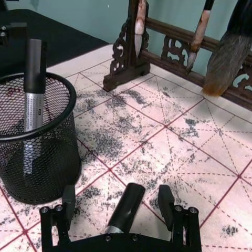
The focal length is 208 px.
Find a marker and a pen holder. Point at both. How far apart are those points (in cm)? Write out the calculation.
Marker: pixel (125, 206), depth ≈ 18.1 cm
Pen holder: pixel (20, 152), depth ≈ 14.9 cm
Gap in the image plane ≈ 9.4 cm
Depth gap = 18.1 − 14.9 = 3.2 cm
Distance = √(gap in the image plane² + depth gap²) = √(9.4² + 3.2²) = 9.9 cm
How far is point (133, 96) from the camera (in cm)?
32.8
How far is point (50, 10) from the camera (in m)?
0.612
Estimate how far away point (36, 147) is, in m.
0.150
